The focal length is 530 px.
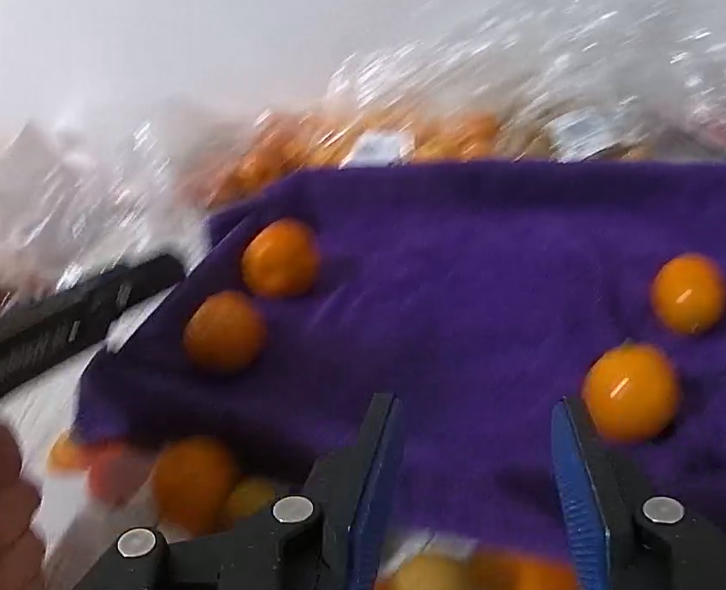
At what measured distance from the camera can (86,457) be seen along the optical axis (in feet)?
0.84

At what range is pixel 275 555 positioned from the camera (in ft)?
0.23

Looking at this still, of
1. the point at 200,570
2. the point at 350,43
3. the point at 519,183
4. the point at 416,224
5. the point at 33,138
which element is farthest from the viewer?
the point at 33,138

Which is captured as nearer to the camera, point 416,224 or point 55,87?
point 416,224

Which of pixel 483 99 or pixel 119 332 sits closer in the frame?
pixel 119 332

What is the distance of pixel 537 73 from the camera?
0.35 metres

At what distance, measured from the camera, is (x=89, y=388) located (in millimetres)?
258

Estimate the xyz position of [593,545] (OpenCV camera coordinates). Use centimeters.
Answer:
(3.4, 4.0, 7.0)

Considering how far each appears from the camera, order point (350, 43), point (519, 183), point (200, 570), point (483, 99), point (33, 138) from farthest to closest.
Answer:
point (33, 138) → point (350, 43) → point (483, 99) → point (519, 183) → point (200, 570)

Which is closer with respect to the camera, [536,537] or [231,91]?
[536,537]

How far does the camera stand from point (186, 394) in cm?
21.8

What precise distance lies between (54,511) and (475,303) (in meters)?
0.25

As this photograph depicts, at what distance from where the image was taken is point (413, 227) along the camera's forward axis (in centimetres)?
33.4

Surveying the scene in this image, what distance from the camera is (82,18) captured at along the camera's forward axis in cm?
56.0

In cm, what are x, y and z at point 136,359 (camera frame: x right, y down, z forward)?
(-11.9, 3.3, 25.5)

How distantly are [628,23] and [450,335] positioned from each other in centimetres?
25.9

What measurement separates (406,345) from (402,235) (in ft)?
0.34

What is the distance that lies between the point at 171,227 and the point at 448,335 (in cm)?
28.4

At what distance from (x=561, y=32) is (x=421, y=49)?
118mm

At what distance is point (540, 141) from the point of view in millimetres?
326

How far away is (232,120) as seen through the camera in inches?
18.19

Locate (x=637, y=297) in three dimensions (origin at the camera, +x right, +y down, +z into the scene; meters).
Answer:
(0.126, 0.002, 0.221)

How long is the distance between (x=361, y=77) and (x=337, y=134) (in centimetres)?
5.3
